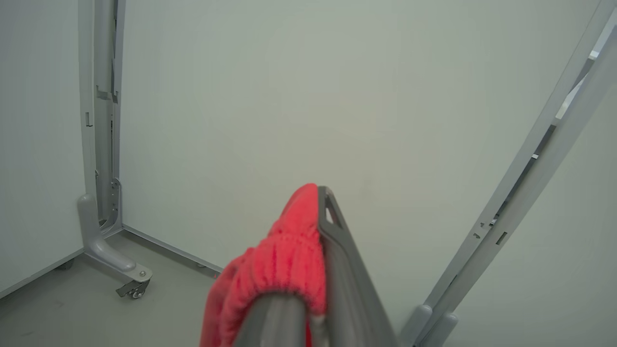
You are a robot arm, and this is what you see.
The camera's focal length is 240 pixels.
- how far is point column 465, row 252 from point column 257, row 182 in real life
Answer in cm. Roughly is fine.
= 55
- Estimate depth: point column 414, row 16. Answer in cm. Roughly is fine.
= 44
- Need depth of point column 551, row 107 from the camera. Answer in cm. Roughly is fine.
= 43
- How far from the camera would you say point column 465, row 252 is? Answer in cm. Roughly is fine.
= 57
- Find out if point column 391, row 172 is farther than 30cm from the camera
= Yep.
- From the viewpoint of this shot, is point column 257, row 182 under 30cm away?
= Nope.
